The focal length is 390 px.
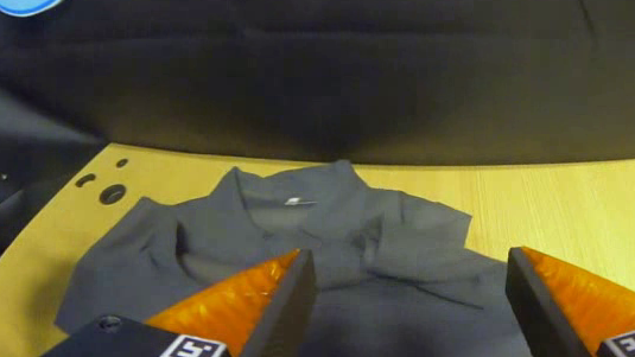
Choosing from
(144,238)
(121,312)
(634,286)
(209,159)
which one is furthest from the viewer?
(209,159)

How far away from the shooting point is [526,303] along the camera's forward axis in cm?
11.4

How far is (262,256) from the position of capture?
16.92 inches

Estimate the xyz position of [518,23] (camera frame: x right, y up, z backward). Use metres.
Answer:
(0.169, 0.146, -0.264)

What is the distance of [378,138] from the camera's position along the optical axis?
45.4 centimetres

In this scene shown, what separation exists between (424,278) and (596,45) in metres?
0.304

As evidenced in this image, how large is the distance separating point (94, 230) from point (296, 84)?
40.5 centimetres

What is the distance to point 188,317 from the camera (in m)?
0.109

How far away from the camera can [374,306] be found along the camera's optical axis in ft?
1.139

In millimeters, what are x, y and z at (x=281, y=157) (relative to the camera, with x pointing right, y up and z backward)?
(-51, 33, -543)

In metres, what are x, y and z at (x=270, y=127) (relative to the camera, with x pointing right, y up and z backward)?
(-0.062, 0.072, -0.482)

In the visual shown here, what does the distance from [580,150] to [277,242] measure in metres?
0.401

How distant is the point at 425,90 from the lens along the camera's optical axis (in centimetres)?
36.3

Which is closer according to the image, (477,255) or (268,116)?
(477,255)

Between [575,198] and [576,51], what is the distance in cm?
21.9

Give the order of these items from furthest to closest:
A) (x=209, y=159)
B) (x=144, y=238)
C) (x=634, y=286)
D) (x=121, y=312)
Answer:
(x=209, y=159) → (x=144, y=238) → (x=121, y=312) → (x=634, y=286)

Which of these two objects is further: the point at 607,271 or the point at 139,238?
the point at 139,238

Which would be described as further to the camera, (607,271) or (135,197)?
(135,197)

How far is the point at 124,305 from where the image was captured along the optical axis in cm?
38.0

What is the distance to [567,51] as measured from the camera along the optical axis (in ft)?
0.902

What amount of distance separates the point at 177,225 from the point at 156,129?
0.614ft

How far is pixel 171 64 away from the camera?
40.9 cm

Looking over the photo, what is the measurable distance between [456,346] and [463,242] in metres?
0.132
